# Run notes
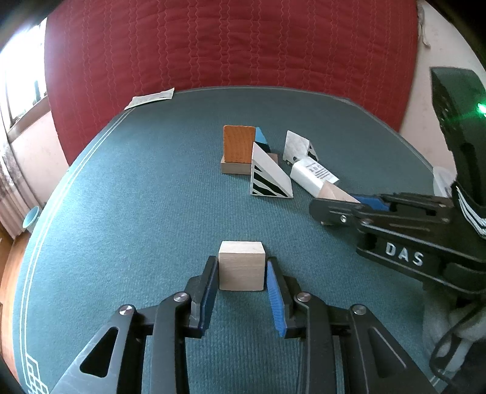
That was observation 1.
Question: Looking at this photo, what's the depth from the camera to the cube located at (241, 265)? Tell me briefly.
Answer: Its depth is about 0.109 metres.

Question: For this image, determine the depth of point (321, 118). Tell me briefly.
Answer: Maybe 0.328 metres.

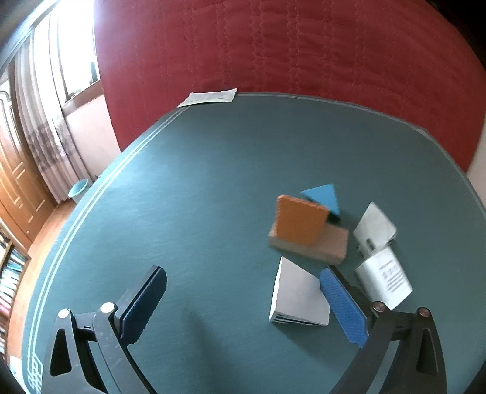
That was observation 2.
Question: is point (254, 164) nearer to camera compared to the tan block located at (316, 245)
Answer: nope

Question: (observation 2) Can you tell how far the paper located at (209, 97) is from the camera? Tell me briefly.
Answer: 0.473 metres, roughly.

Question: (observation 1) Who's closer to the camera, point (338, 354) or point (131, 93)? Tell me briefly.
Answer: Point (338, 354), I think.

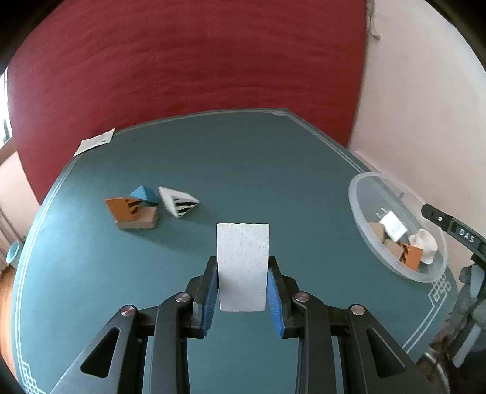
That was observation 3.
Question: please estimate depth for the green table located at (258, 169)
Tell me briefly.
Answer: Around 0.332 metres.

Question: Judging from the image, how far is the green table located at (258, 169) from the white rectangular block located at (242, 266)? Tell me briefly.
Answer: I'd say 0.252 metres.

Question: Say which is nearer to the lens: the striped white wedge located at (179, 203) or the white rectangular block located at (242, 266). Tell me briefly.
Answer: It looks like the white rectangular block is nearer.

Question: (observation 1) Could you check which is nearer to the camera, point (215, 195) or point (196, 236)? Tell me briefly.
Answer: Point (196, 236) is closest.

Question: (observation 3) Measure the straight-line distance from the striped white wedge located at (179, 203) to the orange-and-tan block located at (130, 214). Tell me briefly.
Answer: Around 0.069 metres, point to point.

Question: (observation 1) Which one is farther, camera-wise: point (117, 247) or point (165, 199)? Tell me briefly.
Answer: Point (165, 199) is the farther one.

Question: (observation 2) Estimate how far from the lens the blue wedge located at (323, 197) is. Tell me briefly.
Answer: Roughly 0.160 metres.

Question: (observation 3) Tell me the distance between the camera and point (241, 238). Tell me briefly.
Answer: I'd say 0.104 metres.

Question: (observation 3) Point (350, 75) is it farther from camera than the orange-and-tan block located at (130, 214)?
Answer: yep

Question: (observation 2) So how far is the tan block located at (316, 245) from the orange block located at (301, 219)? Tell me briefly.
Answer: Approximately 0.031 metres.

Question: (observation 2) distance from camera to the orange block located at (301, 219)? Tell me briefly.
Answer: Roughly 0.130 metres from the viewpoint.

